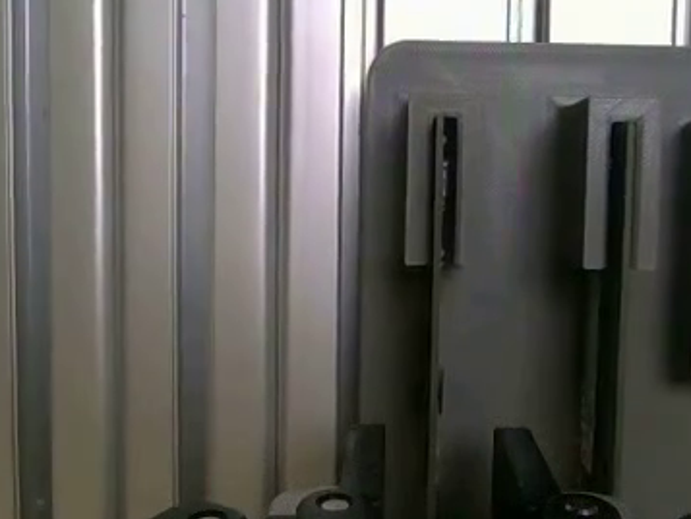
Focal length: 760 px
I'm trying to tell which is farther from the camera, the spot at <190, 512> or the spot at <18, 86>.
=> the spot at <18, 86>
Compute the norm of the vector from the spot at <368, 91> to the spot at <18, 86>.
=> 3.4 inches
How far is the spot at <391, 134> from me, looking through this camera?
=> 7.0 inches
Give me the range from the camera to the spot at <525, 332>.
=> 7.0 inches
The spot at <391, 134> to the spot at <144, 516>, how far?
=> 4.4 inches
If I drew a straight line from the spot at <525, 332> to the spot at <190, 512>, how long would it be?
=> 3.8 inches
